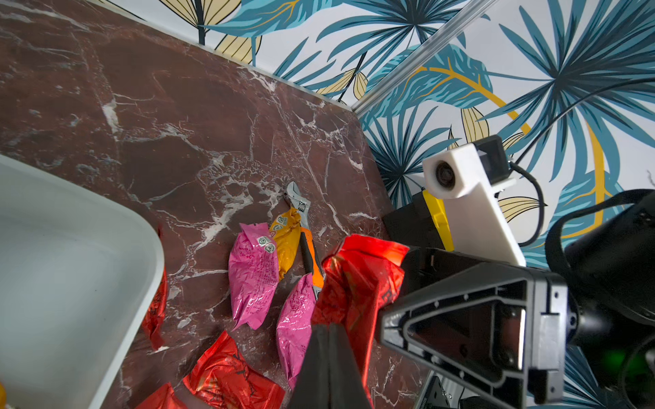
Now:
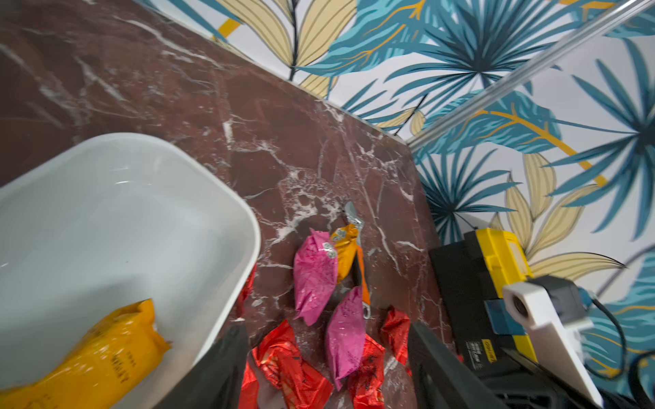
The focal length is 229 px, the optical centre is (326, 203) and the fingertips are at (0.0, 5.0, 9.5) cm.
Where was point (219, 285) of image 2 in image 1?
[119, 320]
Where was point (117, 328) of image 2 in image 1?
out of view
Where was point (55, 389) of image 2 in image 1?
out of view
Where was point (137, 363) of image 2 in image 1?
out of view
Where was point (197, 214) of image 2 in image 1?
[77, 232]
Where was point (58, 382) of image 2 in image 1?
out of view
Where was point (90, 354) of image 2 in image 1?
out of view
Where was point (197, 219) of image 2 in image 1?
[80, 238]
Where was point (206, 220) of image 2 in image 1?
[92, 238]
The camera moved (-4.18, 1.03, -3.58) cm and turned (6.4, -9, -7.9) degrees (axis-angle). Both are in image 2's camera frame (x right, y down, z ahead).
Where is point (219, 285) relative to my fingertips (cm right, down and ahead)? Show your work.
Match in image 1: (119, 320)
Lens distortion: small
Without the rotation = (119, 320) rotated by (-6.4, 9, 7.9) degrees = (154, 311)
Parallax in x = 154 - 219 = -65 px
Pixels from centre = 154 - 326 = -172 px
Depth = (focal length · move right - pixels from centre · move ahead) / parallax = (229 · (-4.18) - (-172) · (-3.58)) / (-65) = (-957.22 - 615.76) / (-65) = -1572.98 / (-65) = 24.2 cm
Right of the camera ≈ -11.3 cm
Down from the camera ≈ 8.1 cm
Offset = (right, down, depth) - fingertips = (-11.3, 8.1, 24.2) - (0.0, 5.0, 9.5) = (-11.3, 3.1, 14.7) cm
Between the fingers? no
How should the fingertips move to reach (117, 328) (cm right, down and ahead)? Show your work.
Match in image 1: out of view, so can't triangulate
Depth by eye ≈ 16.9 cm
Right of the camera ≈ -15.5 cm
Down from the camera ≈ 8.6 cm
Offset = (right, down, depth) - fingertips = (-15.5, 8.6, 16.9) - (0.0, 5.0, 9.5) = (-15.5, 3.6, 7.4) cm
Between the fingers? no
